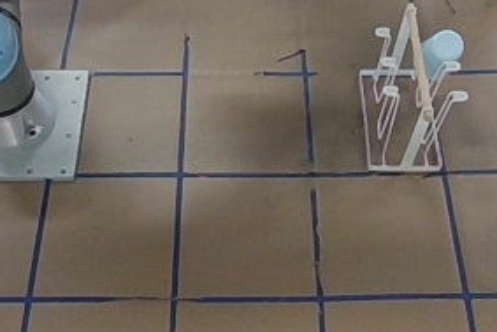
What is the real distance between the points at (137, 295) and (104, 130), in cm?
34.6
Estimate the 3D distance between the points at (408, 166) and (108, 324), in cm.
59.3
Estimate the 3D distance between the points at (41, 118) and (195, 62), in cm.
33.0
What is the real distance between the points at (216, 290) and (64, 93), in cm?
50.5
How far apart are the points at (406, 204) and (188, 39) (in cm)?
56.5
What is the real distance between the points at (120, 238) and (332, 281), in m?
0.37
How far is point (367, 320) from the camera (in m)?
1.04
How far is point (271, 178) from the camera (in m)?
1.18
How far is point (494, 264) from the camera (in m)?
1.09
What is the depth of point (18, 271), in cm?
108.8
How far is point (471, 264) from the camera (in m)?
1.08
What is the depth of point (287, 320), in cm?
104.3
